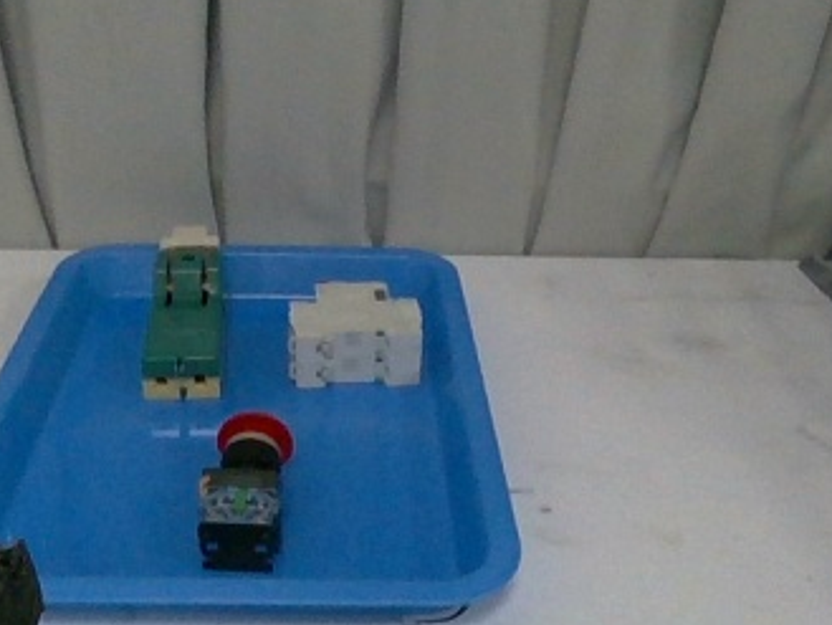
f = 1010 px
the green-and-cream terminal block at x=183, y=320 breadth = 4cm
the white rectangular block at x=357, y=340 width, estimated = 8cm
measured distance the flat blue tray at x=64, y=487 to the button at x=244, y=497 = 11cm
